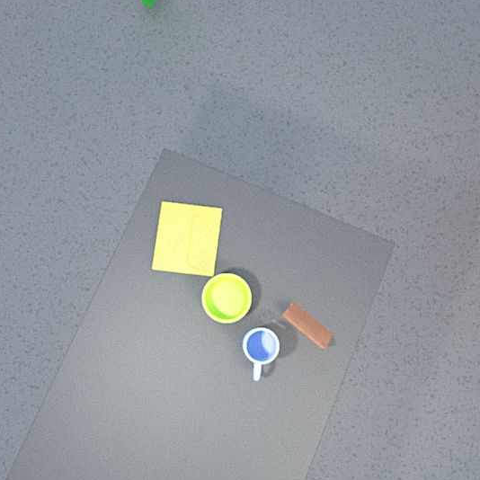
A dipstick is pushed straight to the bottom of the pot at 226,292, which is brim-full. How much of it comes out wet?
0.049m

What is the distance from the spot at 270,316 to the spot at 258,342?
0.060m

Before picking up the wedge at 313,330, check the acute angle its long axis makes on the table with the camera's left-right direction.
40°

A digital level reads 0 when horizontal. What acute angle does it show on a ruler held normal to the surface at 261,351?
90°

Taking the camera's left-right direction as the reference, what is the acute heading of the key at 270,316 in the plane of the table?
32°

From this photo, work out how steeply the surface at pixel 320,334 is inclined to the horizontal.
51°

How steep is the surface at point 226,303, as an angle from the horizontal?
0°

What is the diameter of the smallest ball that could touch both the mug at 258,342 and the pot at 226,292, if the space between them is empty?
0.034m

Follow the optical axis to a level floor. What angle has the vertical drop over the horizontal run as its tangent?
80°

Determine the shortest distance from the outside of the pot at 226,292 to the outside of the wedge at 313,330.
0.076m

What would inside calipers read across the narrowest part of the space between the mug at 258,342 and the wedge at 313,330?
0.047m

